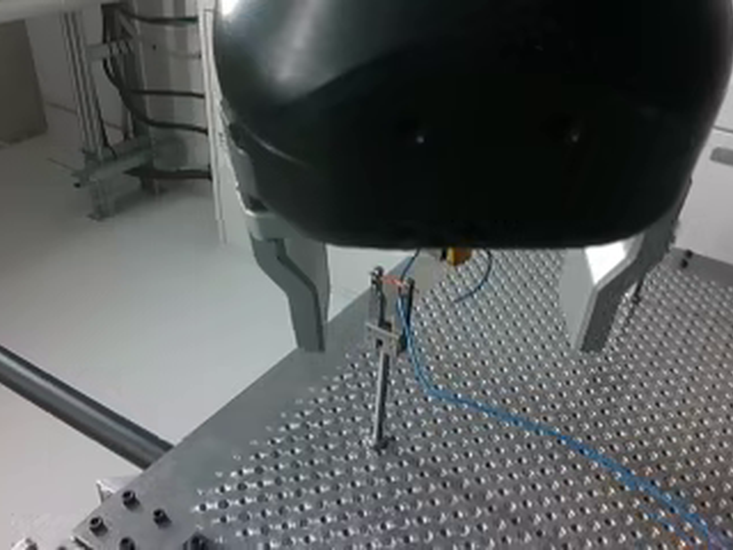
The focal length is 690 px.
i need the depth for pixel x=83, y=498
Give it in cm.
138.0 cm.
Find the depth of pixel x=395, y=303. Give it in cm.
50.0 cm.
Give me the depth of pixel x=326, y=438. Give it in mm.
581 mm.
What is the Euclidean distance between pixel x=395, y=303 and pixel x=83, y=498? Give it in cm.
113.0 cm.
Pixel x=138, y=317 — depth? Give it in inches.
72.4 in.
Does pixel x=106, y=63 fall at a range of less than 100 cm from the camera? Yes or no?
No.
